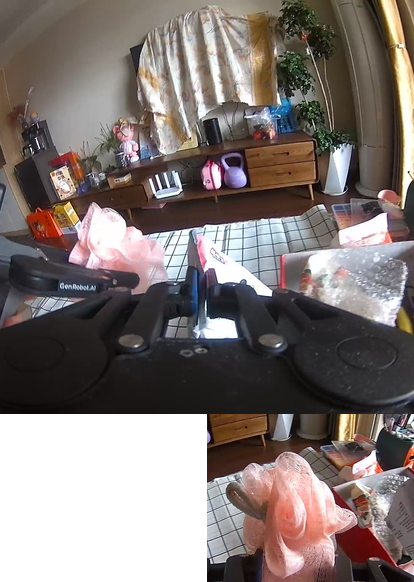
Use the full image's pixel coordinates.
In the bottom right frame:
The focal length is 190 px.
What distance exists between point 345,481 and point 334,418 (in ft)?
4.498

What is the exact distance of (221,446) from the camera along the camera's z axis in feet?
5.353

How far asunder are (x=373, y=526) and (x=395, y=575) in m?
0.275

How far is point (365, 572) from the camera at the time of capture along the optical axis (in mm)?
90

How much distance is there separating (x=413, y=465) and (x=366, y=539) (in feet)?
1.402

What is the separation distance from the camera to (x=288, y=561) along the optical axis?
92 mm

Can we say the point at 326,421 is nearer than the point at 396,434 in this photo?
No

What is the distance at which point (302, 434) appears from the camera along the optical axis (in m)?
1.888

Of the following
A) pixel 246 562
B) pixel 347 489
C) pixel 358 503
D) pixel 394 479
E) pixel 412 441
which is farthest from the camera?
pixel 412 441

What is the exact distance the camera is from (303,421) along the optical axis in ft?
6.009

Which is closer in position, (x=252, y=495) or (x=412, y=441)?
(x=252, y=495)

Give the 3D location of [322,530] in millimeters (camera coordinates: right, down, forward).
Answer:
(7, 18, 102)

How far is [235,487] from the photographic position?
10.7 centimetres

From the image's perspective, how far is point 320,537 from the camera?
0.333ft

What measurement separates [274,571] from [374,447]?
66.2cm

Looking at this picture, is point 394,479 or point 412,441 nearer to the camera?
point 394,479

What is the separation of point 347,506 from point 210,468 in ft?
4.608

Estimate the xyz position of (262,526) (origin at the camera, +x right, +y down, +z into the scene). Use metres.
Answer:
(-0.028, 0.017, 0.108)

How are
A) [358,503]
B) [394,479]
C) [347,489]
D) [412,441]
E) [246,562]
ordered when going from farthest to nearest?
1. [412,441]
2. [394,479]
3. [347,489]
4. [358,503]
5. [246,562]

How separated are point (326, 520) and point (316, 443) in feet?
5.963

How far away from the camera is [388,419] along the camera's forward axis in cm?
186.4

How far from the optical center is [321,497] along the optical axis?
0.104 meters

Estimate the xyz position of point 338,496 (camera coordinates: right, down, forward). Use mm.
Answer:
(56, -3, 366)
